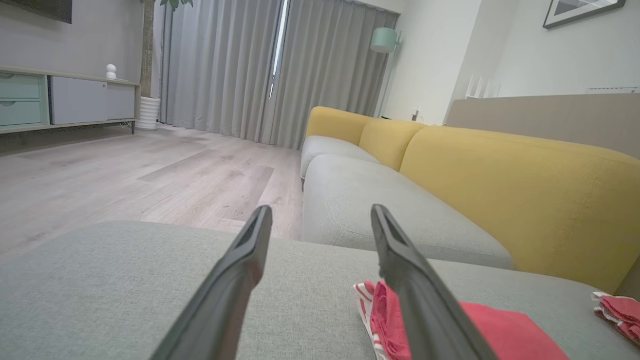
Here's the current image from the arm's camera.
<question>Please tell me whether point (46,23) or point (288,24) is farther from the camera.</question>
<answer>Point (288,24) is further away.</answer>
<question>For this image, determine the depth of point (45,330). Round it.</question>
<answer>The depth is 0.2 meters.</answer>
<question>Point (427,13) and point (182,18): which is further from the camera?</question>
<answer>Point (182,18) is more distant.</answer>
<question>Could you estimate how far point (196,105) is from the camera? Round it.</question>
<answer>3.5 meters or so.</answer>
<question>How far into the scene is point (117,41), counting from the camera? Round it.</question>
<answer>Estimated at 2.5 meters.</answer>
